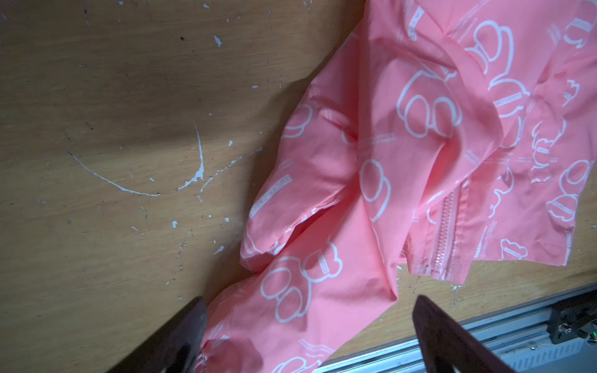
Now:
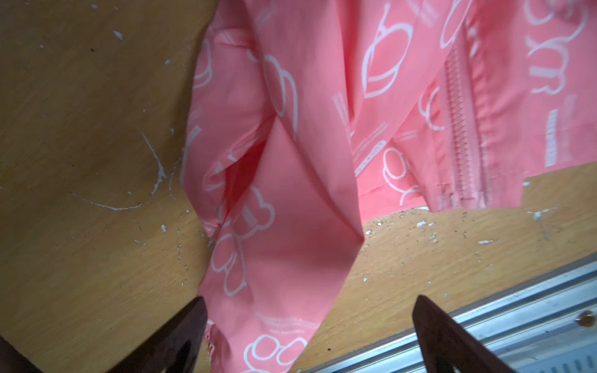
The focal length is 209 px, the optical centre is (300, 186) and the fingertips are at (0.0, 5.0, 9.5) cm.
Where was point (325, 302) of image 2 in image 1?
[347, 336]
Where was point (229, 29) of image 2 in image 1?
[333, 110]
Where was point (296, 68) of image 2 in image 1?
[396, 181]
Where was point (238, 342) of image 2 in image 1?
[272, 361]
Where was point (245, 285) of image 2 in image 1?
[299, 316]
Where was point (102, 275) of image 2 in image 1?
[63, 253]
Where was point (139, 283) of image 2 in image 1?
[112, 272]
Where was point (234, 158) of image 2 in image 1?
[314, 212]
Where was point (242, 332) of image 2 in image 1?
[281, 353]
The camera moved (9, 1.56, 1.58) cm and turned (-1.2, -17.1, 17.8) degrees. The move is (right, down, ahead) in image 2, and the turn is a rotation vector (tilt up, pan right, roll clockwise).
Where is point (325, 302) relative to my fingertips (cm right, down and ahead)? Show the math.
Match in image 1: (347, 336)
Lens distortion: small
With the camera's turn undone = (347, 336) rotated by (1.2, 17.1, -17.8) degrees = (470, 318)
Disparity in x = 470 - 325 = 145 px
Pixels from centre = 470 - 300 = 170 px
Depth = (focal length × move right - pixels from centre × move ahead) / disparity = (209 × 9 - 170 × 1.58) / 145 = (1881 - 268.6) / 145 = 1612.4 / 145 = 11.1 cm
Right of the camera ≈ 1.3 cm
Down from the camera ≈ 5.8 cm
Offset = (right, down, depth) - fingertips = (1.3, 5.8, 11.1) - (0.0, 5.0, 9.5) = (1.3, 0.8, 1.6) cm
Would the fingertips close on that exact spot? maybe
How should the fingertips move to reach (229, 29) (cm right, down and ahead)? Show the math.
Match in image 1: (333, 110)
Lens distortion: small
With the camera's turn undone = (333, 110) rotated by (1.2, 17.1, -17.8) degrees = (373, 82)
Disparity in x = 373 - 229 = 144 px
Pixels from centre = 373 - 300 = 73 px
Depth = (focal length × move right - pixels from centre × move ahead) / disparity = (209 × 9 - 73 × 1.58) / 144 = (1881 - 115.34) / 144 = 1765.66 / 144 = 12.3 cm
Right of the camera ≈ -4.2 cm
Down from the camera ≈ -8.7 cm
Offset = (right, down, depth) - fingertips = (-4.2, -8.7, 12.3) - (0.0, 5.0, 9.5) = (-4.2, -13.7, 2.8) cm
Would the fingertips close on that exact spot? no
